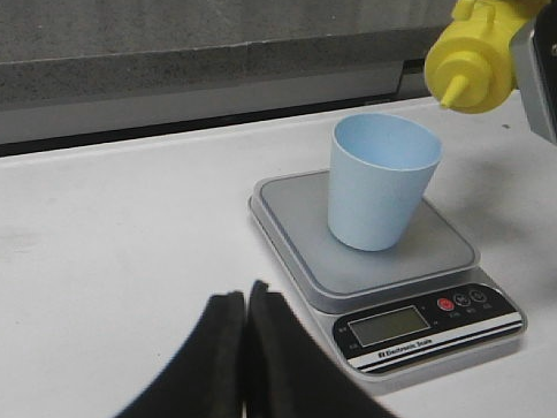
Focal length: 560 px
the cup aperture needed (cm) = 6.7
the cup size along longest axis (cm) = 10.0
